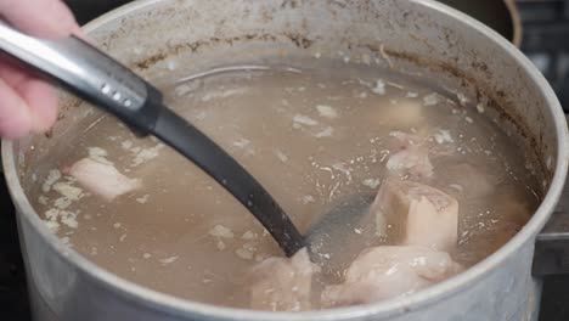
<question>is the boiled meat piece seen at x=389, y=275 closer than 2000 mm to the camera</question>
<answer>Yes.</answer>
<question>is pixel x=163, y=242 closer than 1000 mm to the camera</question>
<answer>Yes.</answer>
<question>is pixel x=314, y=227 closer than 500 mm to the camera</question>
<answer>No.</answer>
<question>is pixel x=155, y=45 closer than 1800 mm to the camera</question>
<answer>Yes.</answer>
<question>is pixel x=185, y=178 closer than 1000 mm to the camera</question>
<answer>Yes.</answer>
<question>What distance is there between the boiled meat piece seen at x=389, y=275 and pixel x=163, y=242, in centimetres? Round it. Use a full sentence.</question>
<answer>The distance from the boiled meat piece seen at x=389, y=275 to pixel x=163, y=242 is 14 cm.</answer>
